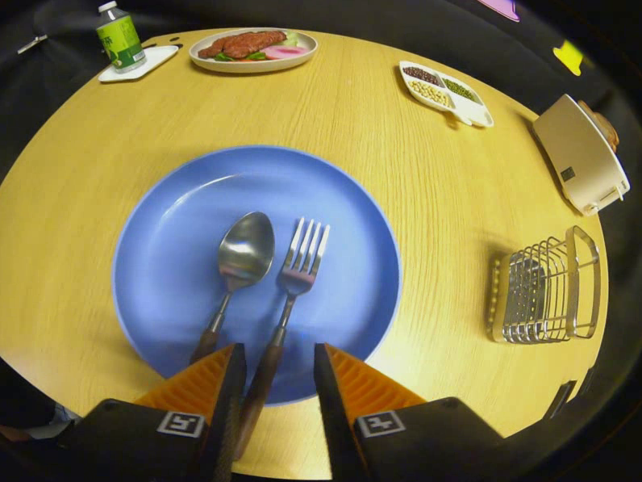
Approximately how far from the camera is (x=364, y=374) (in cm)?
11.0

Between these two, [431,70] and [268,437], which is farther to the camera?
[431,70]

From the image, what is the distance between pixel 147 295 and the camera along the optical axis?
168mm

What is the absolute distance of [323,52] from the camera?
0.358 meters

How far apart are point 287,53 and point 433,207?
0.343 m

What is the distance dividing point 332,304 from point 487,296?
0.529 feet

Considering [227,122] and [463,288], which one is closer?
[463,288]

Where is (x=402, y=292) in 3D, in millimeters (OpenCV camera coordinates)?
(69, 48, 210)

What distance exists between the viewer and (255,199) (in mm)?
213

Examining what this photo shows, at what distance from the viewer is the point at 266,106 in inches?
10.79

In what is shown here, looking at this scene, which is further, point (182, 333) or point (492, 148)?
point (492, 148)

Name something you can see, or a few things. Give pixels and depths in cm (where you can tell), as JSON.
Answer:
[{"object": "wire cutlery holder", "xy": [544, 290]}, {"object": "blue plate", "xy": [181, 213], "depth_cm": 19.5}, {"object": "metal spoon", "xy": [243, 253], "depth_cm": 18.6}, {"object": "white coaster", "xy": [126, 73], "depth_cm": 27.6}, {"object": "metal fork", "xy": [300, 261], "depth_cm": 19.7}, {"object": "cream toaster-like box", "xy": [580, 155]}]

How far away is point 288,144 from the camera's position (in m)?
0.253

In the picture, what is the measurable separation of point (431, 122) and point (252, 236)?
0.972 feet

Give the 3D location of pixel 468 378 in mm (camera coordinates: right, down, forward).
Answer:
(147, 144, 188)

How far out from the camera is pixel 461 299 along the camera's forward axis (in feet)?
0.705

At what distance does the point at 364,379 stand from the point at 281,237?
0.137 metres

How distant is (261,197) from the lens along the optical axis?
0.702 ft
